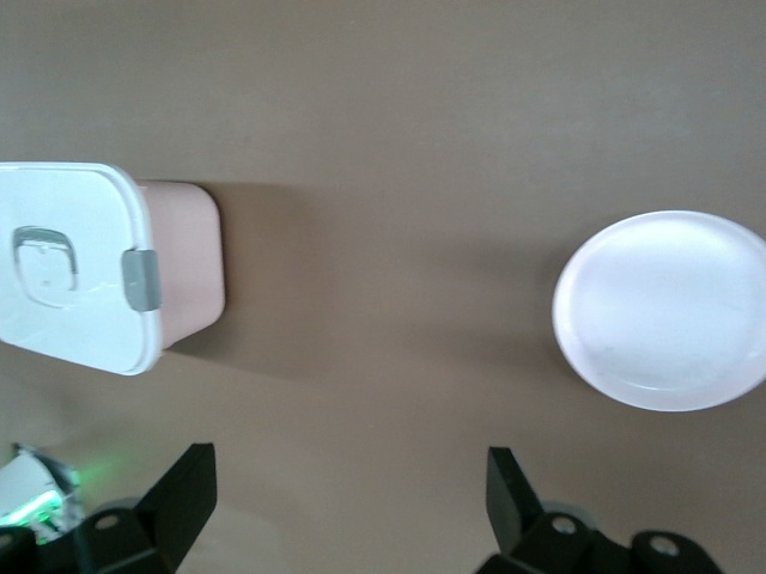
Tell me the gap between the fingertips and the plate located at (661, 295). (Unit: cm) Roughly is fine. Tell me briefly. Answer: The plate located at (661, 295) lies roughly 37 cm from the fingertips.
